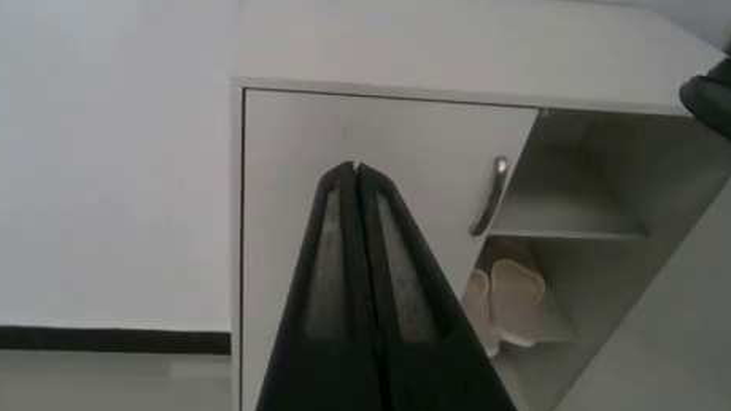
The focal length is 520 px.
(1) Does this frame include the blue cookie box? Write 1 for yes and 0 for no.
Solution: 0
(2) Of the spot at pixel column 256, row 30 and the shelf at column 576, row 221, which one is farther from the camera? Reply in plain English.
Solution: The shelf at column 576, row 221, by depth.
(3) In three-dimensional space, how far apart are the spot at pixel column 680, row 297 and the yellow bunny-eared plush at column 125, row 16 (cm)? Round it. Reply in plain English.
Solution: I can't answer that: there isn't a yellow bunny-eared plush in the photo.
